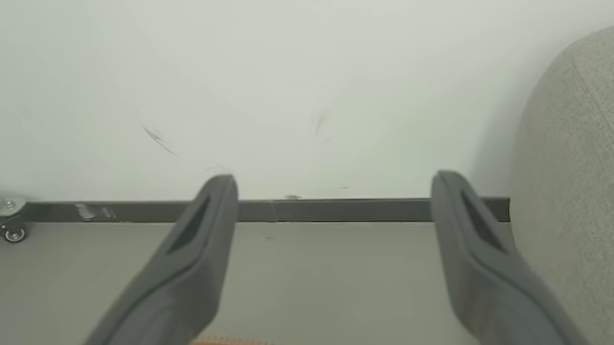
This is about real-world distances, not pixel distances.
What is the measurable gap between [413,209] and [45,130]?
589 millimetres

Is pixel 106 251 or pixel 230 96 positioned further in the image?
pixel 106 251

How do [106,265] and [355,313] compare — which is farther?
[106,265]

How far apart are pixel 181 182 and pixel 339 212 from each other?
0.853 feet

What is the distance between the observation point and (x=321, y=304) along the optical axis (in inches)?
26.19

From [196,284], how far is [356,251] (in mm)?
657

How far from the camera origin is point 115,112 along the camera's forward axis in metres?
0.726

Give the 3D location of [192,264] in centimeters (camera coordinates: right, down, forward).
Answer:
(-1.9, 1.5, 8.3)

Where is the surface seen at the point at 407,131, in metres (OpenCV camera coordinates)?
(0.134, -0.056, 0.653)

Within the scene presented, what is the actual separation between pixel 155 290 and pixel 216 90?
613mm

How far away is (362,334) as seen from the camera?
0.619 metres

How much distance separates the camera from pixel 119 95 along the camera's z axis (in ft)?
2.312

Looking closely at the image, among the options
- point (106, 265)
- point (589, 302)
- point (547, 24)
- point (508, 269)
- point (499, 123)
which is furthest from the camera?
point (106, 265)

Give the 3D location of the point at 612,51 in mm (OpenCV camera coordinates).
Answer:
(254, -101, 403)

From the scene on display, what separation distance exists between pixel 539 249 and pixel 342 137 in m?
0.323

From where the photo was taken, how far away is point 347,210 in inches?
29.84

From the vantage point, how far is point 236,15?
0.592 metres

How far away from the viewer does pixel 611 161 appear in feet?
1.076

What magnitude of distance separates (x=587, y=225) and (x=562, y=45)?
0.286 metres

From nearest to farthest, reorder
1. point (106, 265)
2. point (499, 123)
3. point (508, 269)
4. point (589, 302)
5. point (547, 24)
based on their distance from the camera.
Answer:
point (508, 269) < point (589, 302) < point (547, 24) < point (499, 123) < point (106, 265)

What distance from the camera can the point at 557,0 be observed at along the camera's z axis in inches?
20.00

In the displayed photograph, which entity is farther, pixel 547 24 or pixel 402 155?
pixel 402 155

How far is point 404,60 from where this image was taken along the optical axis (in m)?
0.588
